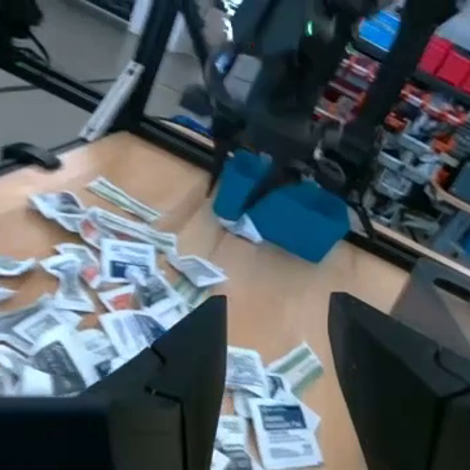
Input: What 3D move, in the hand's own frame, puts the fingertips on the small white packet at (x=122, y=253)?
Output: Left: 0.118 m, down: 0.097 m and forward: 0.268 m
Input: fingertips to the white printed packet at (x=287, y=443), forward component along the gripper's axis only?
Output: 0.131 m
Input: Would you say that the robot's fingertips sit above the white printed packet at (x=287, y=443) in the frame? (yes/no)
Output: Yes
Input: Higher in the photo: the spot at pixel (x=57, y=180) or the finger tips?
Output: The spot at pixel (x=57, y=180)
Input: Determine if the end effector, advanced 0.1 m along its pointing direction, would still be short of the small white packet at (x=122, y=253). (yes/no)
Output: Yes
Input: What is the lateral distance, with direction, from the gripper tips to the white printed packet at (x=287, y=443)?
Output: Right: 0.025 m
